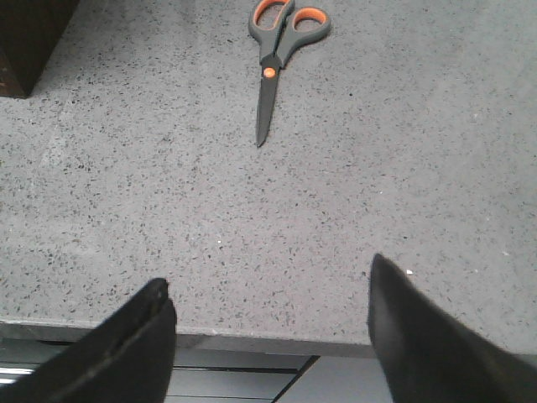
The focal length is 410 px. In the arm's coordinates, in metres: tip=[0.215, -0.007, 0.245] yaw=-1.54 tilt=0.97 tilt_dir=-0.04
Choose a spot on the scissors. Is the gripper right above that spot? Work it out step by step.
Scissors: at (278, 41)
Where the gripper would land: (253, 394)
Offset right in the picture ≈ 0.021 m
Offset up in the picture ≈ 0.305 m
Picture right, in the arm's axes = (cos(yaw), sin(yaw)) = (cos(-1.54), sin(-1.54)) = (0.031, -1.000)
Picture up, in the arm's axes = (-sin(yaw), cos(yaw)) = (1.000, 0.031)
Move = offset right * picture right + offset up * picture up = 0.021 * (0.031, -1.000) + 0.305 * (1.000, 0.031) = (0.306, -0.012) m
Goal = tip + move = (0.215, -0.007) + (0.306, -0.012) = (0.521, -0.019) m
Length of the move = sqrt(0.306^2 + (-0.012)^2) = 0.306 m
Lined up (within 0.02 m)? 0.306 >= 0.02, so no
